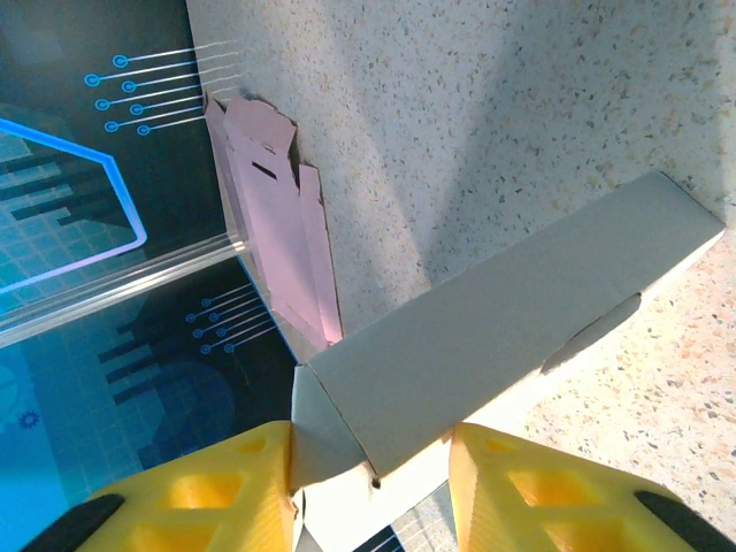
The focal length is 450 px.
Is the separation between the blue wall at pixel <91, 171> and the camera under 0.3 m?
no
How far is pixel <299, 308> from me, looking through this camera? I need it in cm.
55
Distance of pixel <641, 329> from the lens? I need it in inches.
7
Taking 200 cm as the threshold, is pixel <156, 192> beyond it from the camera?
no
